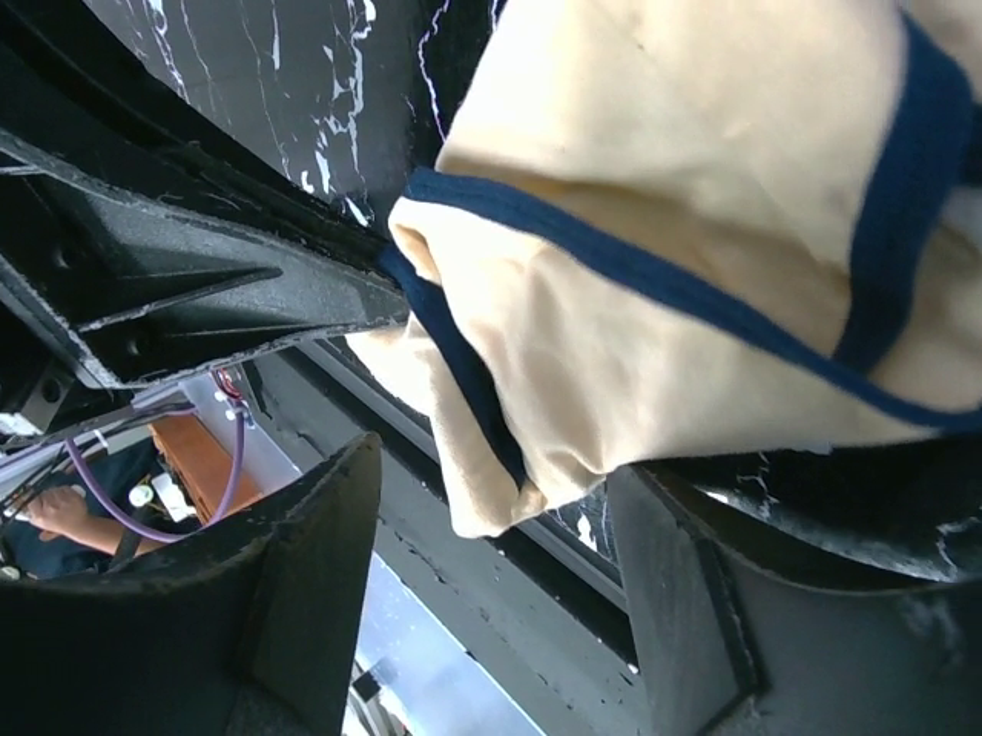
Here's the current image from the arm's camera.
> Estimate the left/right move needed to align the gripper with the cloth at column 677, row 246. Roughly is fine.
30 millimeters right
